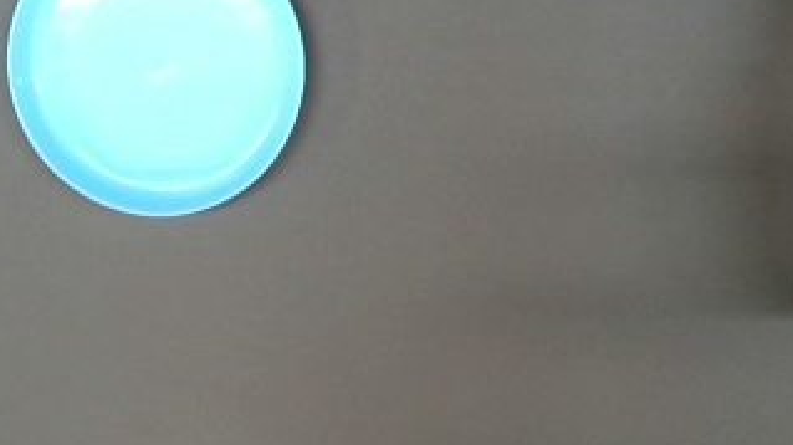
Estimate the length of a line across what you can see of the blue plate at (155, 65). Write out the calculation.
True size ≈ 18.7 cm
Opposite edges: (8, 65), (307, 65)
Size in pixels = 307 - 8 = 299 px
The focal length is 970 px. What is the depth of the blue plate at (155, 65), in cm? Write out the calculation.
Distance = focal length * true size / size in pixels = 970 * 18.7 / 299 = 60.7 cm
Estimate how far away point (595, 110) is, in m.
0.603
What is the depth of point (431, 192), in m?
0.618
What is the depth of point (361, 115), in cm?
61.0
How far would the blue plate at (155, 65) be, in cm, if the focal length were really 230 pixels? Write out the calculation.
Distance = focal length * true size / size in pixels = 230 * 18.7 / 299 = 14.4 cm
